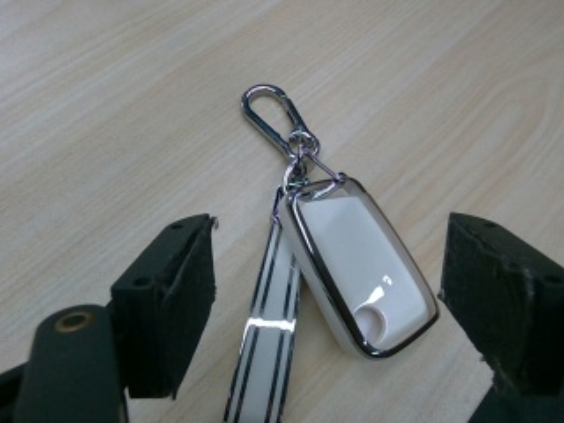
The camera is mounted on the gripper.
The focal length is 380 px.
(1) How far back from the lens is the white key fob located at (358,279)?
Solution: 134 mm
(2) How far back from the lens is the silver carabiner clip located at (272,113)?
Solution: 177 mm
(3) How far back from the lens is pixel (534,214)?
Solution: 169 mm
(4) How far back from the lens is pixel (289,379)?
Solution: 136 mm
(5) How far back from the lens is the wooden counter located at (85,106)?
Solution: 171 mm
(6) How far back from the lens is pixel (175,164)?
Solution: 164 mm
